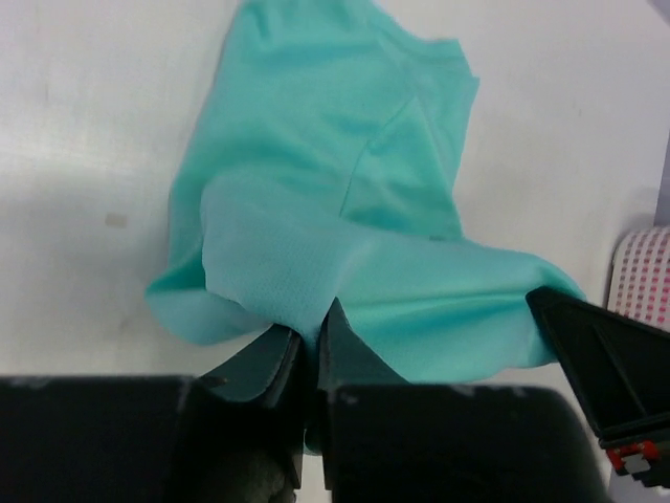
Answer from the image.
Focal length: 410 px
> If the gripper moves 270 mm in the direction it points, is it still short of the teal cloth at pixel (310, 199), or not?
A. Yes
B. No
B. No
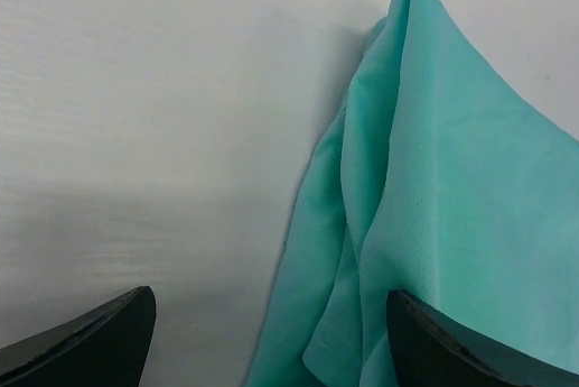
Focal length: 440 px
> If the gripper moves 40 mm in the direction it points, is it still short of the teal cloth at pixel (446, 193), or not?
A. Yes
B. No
A. Yes
